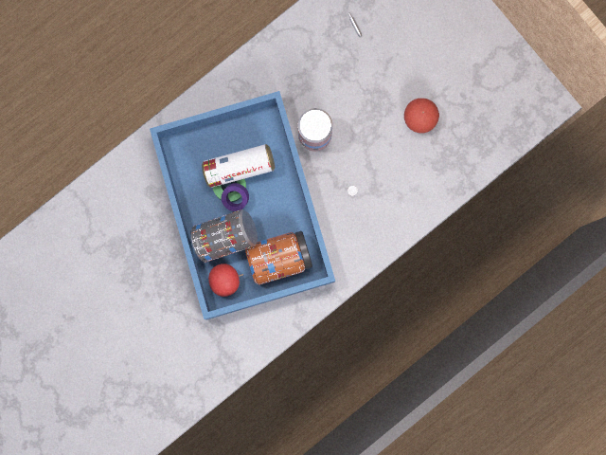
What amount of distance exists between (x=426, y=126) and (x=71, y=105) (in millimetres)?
1215

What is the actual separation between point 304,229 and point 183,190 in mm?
251

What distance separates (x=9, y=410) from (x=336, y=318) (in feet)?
3.46

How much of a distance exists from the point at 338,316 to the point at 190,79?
0.72 meters

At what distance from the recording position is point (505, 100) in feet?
8.70

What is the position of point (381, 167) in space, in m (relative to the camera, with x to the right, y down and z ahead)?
(0.154, -0.118, 2.642)

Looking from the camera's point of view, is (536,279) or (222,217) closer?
(222,217)

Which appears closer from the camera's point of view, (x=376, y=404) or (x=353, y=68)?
(x=353, y=68)

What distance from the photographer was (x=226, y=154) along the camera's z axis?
258.4 centimetres

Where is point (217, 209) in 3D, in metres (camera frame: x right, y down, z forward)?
(-0.168, -0.034, 2.633)

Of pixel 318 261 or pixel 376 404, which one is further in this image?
pixel 376 404

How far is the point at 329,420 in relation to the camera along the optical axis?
3399 millimetres

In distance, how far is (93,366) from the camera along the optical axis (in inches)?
102.82

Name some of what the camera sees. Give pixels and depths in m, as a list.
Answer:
- jar (278, 257): 2.545 m
- can (314, 129): 2.525 m

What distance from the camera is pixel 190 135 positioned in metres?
2.65

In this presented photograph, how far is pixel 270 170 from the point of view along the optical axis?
2.57m

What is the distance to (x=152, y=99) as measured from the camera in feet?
11.38

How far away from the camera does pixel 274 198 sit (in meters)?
2.63
